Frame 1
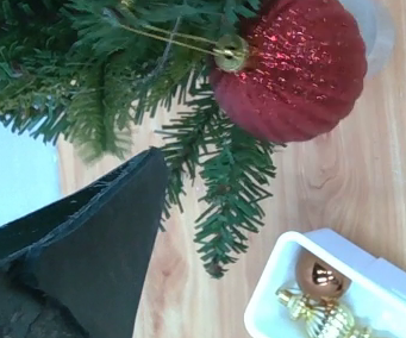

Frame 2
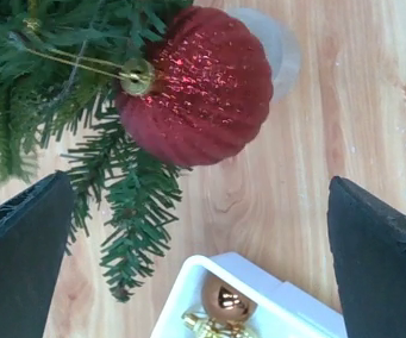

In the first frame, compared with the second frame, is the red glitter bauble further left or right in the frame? Right.
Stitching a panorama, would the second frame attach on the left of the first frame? No.
